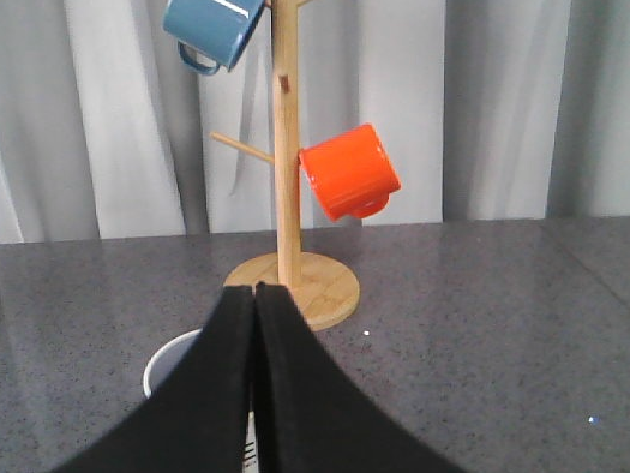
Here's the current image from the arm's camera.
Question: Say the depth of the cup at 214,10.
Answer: 45.5 centimeters.

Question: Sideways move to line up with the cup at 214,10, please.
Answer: Left: 3.5 centimeters.

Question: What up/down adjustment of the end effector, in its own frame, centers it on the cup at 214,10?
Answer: Up: 3.7 centimeters.

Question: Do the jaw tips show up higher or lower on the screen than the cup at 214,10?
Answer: Lower.

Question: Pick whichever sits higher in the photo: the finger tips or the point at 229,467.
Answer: The finger tips.

